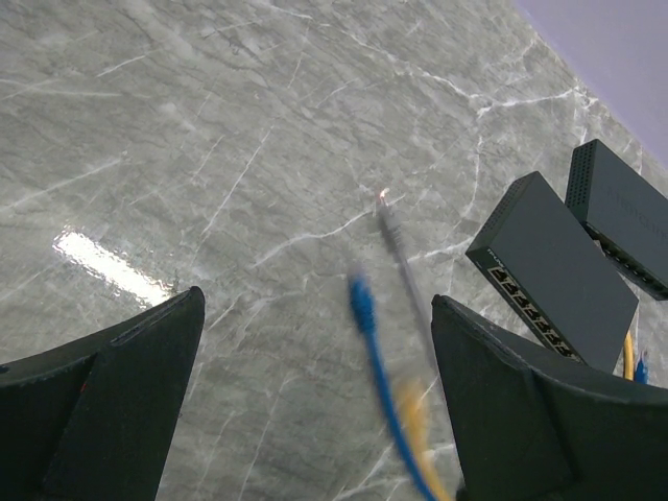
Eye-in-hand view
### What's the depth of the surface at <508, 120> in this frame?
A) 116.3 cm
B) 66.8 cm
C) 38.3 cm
C) 38.3 cm

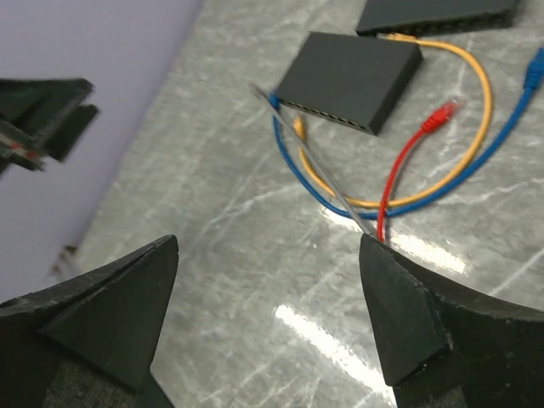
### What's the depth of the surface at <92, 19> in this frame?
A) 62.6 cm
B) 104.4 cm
A) 62.6 cm

